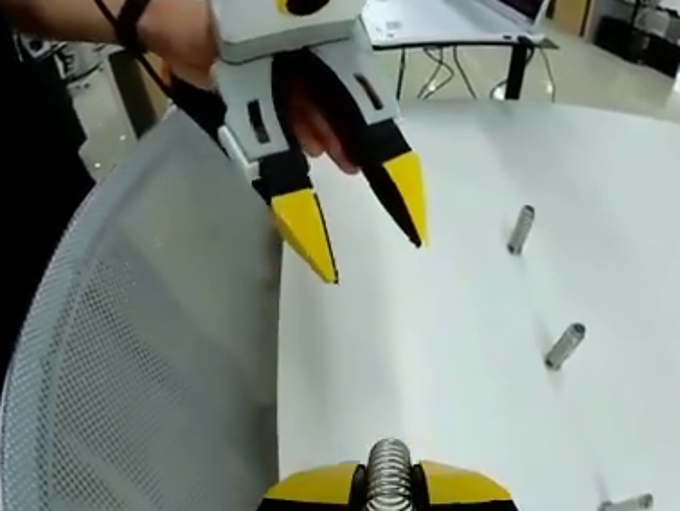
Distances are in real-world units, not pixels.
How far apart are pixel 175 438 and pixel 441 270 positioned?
0.276 meters

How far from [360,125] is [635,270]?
0.353 meters

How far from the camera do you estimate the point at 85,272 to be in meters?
0.223

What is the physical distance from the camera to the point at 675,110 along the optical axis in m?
2.407

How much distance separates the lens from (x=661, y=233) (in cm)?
36.4

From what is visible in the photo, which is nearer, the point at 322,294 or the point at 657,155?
the point at 322,294

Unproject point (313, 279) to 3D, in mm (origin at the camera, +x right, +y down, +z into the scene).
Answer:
(-25, 23, 361)

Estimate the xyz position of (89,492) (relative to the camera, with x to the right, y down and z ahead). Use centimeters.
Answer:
(-15.1, 12.8, 15.3)

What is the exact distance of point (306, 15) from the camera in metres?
0.156

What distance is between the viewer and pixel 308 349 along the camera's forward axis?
1.022 ft

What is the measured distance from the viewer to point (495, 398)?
0.263 metres

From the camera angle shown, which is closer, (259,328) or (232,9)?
(232,9)

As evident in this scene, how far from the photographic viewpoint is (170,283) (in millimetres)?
298

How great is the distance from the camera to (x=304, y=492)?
8.3 cm

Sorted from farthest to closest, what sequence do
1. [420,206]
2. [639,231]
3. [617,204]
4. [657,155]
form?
[657,155] > [617,204] > [639,231] > [420,206]

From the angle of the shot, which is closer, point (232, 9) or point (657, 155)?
point (232, 9)

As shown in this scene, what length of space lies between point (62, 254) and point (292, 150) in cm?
17.5

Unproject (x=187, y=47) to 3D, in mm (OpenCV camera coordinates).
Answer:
(-97, -132, 200)

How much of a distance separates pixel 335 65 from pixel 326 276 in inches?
4.48

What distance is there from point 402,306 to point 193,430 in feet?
0.675

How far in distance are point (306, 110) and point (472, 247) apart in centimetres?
23.3

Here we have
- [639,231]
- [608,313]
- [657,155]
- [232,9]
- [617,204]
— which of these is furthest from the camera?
[657,155]

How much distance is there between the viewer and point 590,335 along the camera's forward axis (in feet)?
0.943
